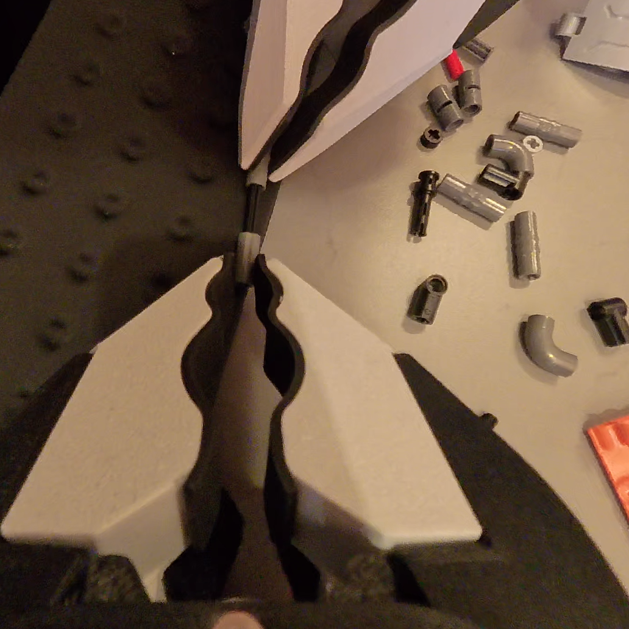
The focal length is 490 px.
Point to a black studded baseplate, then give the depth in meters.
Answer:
(70, 164), 0.146 meters

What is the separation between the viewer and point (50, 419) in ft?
0.243

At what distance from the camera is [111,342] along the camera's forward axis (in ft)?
0.300

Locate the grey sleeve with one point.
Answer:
(246, 250)

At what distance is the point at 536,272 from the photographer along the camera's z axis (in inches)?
7.04

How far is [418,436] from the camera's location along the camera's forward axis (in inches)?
3.19

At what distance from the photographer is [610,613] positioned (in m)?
0.062

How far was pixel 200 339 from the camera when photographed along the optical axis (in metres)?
0.096

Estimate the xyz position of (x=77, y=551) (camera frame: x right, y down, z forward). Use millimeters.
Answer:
(-30, 30, 58)

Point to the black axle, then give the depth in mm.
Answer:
(254, 208), 158 mm

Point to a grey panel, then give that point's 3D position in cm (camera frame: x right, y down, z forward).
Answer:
(621,34), at (11.5, -10.9, 20.8)

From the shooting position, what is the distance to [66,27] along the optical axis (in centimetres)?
16.0

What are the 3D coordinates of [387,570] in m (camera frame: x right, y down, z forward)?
(0.008, 0.031, 0.062)

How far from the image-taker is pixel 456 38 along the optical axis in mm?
146
